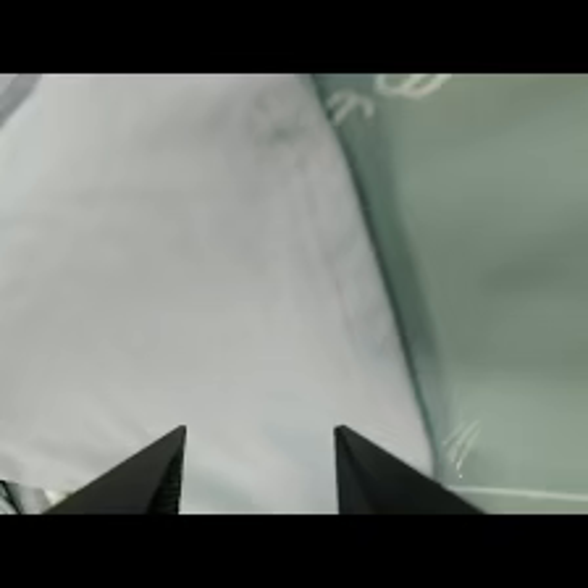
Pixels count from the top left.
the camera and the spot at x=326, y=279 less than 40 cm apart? yep
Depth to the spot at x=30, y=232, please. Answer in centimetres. 31.1 cm
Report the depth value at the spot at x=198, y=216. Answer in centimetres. 22.6 cm
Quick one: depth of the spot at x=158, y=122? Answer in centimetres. 21.9 cm
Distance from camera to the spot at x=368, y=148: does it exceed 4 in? yep
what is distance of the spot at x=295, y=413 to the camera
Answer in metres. 0.236 m
